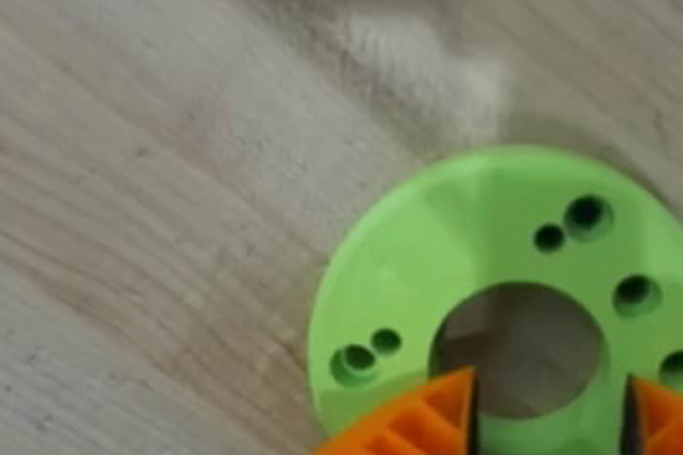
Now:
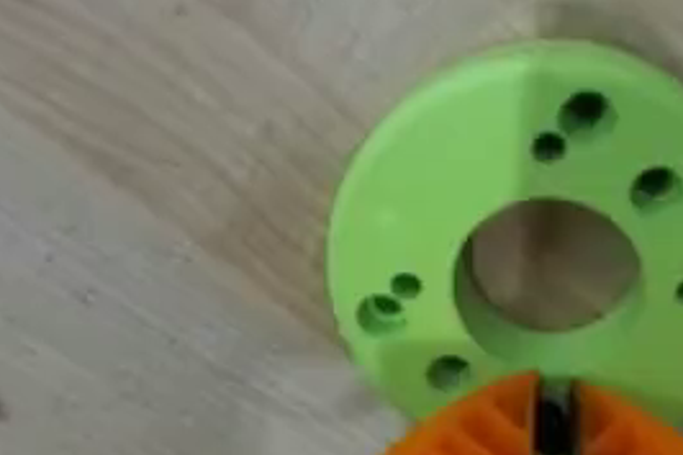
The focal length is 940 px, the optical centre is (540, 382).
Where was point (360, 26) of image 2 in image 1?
[307, 160]
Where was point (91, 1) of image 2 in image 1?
[58, 146]
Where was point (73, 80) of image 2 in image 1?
[38, 218]
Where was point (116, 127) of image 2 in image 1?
[78, 259]
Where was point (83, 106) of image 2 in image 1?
[47, 241]
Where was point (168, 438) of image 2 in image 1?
out of view
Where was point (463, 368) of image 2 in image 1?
out of view
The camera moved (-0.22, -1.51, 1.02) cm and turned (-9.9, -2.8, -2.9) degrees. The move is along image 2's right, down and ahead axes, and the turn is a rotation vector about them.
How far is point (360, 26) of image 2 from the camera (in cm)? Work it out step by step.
Match in image 1: (307, 160)
Lens distortion: small
Without the rotation = (307, 160) rotated by (9.9, 2.8, 2.9) degrees = (359, -28)
Shift in y = -28 - 26 = -54 px
Pixels from centre = -28 - 382 = -410 px
Depth = (focal length · move down - pixels from centre · move ahead) / shift = (940 · (-1.51) - (-410) · 1.02) / (-54) = (-1419.4 - (-418.2)) / (-54) = -1001.2 / (-54) = 18.5 cm
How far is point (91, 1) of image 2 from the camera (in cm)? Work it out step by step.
Match in image 1: (58, 146)
Lens distortion: small
Without the rotation = (58, 146) rotated by (9.9, 2.8, 2.9) degrees = (104, -53)
Shift in y = -53 - 1 = -54 px
Pixels from centre = -53 - 382 = -435 px
Depth = (focal length · move down - pixels from centre · move ahead) / shift = (940 · (-1.51) - (-435) · 1.02) / (-54) = (-1419.4 - (-443.7)) / (-54) = -975.7 / (-54) = 18.1 cm
